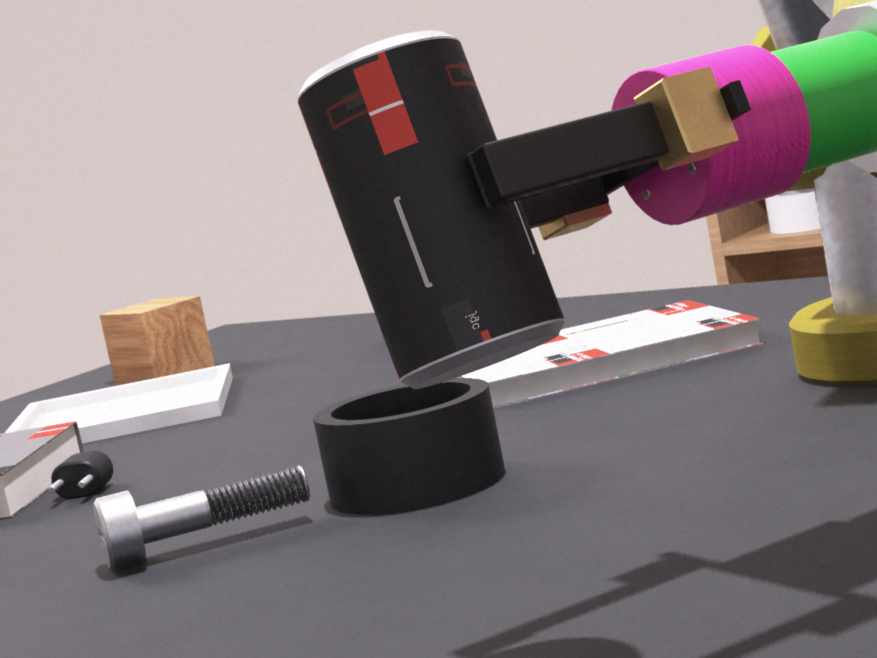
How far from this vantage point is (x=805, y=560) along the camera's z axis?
789mm

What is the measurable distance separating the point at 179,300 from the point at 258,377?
0.13 meters

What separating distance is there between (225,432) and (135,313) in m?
0.29

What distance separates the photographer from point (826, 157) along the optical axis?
81.9 centimetres

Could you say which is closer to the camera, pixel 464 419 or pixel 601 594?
pixel 601 594

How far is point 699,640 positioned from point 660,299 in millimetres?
809

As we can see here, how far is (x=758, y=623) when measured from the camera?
0.73 meters

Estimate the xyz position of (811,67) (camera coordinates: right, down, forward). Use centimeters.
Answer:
(15.4, -10.8, 81.0)

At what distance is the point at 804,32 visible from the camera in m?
1.05

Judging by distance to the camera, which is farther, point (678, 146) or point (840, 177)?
point (840, 177)

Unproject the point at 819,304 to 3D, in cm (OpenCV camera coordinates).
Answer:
(22.5, -1.4, 115.7)

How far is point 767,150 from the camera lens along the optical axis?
0.78m

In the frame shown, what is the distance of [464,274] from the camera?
0.70 meters

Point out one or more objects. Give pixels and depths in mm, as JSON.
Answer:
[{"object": "block", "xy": [157, 339], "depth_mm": 1576}]

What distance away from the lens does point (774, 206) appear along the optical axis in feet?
8.60

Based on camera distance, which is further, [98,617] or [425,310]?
[98,617]

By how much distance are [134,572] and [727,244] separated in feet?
5.74

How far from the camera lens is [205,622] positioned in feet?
2.85
